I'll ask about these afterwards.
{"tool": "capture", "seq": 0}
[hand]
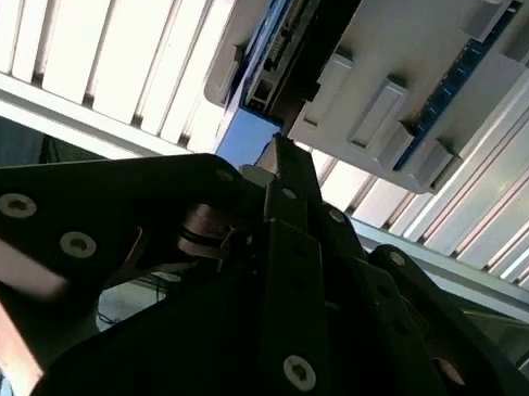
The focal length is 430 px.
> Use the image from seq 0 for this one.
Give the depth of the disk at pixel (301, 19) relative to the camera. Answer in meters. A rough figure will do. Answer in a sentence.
The disk at pixel (301, 19) appears at a camera distance of 0.16 meters.
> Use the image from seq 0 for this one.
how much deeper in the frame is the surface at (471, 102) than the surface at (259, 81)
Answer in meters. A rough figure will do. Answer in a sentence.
The camera's distance to the surface at (471, 102) is greater than its distance to the surface at (259, 81) by 0.16 meters.
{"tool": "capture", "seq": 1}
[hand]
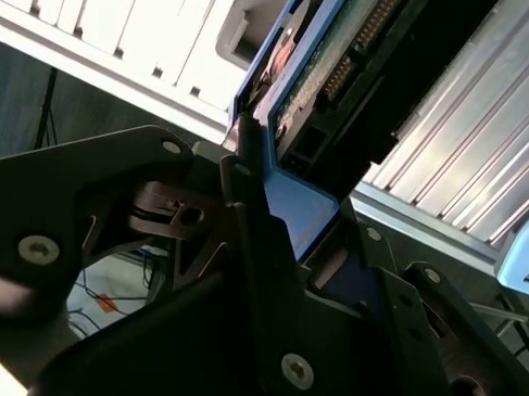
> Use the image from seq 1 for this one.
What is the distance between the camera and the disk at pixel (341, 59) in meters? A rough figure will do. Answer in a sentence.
Measured from the camera, the disk at pixel (341, 59) is 0.12 meters away.
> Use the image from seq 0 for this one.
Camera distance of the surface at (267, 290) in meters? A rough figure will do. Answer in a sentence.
The surface at (267, 290) has a depth from the camera of 0.08 meters.
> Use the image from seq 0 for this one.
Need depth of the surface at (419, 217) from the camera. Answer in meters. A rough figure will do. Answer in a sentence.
The estimated depth of the surface at (419, 217) from the camera is 0.39 meters.
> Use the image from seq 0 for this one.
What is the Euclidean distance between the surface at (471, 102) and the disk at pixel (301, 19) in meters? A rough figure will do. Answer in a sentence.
A string stretched from the surface at (471, 102) to the disk at pixel (301, 19) would measure 0.22 meters.
